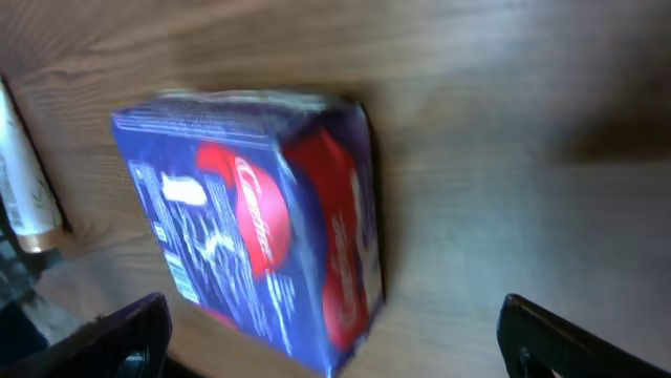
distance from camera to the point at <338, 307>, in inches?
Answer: 5 in
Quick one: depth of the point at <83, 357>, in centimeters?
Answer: 6 cm
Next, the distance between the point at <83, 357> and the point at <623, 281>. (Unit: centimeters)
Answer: 16 cm
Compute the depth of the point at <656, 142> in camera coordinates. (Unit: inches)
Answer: 4 in
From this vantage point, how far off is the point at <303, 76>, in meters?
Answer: 0.16 m
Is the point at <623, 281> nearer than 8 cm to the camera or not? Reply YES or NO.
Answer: NO
